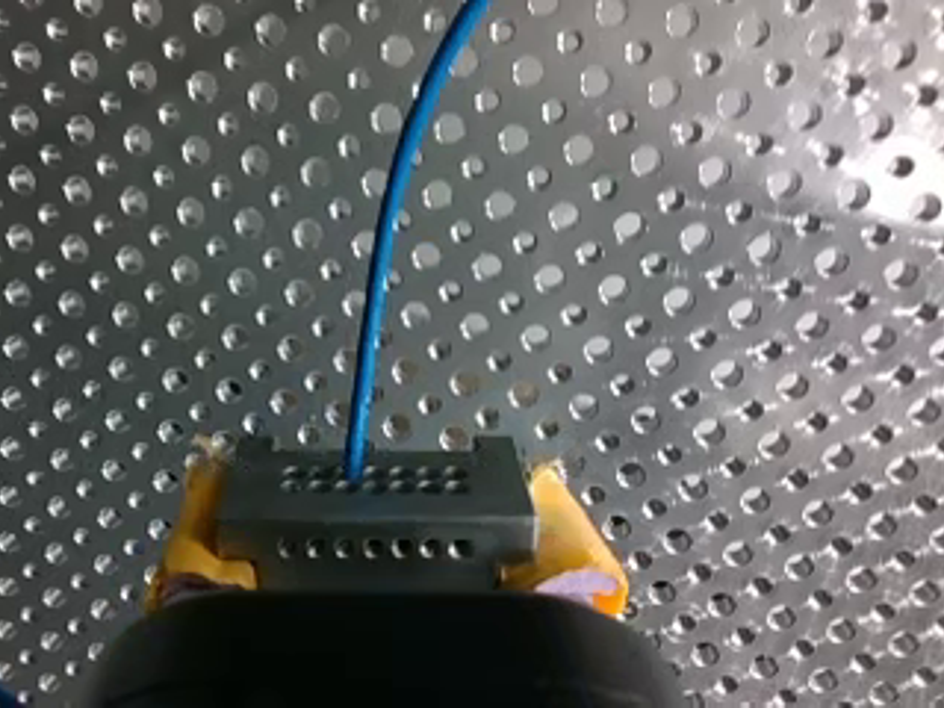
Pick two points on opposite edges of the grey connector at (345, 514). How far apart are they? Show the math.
Physical size ≈ 4.3 cm
Endpoints: (210, 514), (532, 514)
Size in pixels = 532 − 210 = 322 px
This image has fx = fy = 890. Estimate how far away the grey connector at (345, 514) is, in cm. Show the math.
Distance from the camera = focal length × physical size ÷ size in pixels = 890 × 4.3 ÷ 322 = 11.9 cm
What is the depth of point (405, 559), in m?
0.118
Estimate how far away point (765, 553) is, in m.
0.298
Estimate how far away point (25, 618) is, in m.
0.357
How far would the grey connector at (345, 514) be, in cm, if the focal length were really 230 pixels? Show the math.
Distance from the camera = focal length × physical size ÷ size in pixels = 230 × 4.3 ÷ 322 = 3.1 cm
